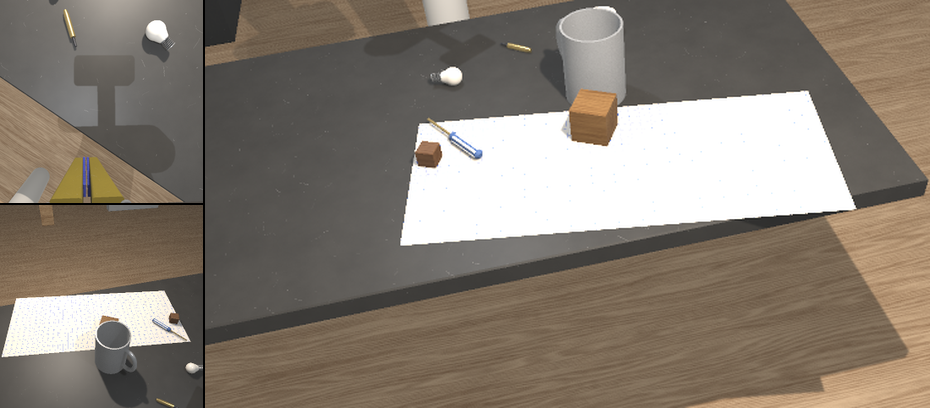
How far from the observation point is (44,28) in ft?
0.842

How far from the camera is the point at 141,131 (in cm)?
26.8

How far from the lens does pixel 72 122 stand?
0.261m

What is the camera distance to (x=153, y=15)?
0.268 m

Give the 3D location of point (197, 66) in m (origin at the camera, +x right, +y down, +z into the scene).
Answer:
(0.137, -0.050, 0.273)

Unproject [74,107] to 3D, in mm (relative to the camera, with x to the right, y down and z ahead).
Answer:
(-39, 8, 261)

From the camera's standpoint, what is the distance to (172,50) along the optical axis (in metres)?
0.270

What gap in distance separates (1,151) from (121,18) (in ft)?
2.835

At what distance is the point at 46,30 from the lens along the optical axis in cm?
25.7

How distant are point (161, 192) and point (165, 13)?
0.884 meters

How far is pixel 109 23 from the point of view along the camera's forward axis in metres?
0.263

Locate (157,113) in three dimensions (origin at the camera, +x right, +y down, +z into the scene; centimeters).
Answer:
(8.0, 1.7, 27.0)

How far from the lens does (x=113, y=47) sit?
0.264 meters

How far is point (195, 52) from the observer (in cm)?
27.3

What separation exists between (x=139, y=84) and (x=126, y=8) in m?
0.110
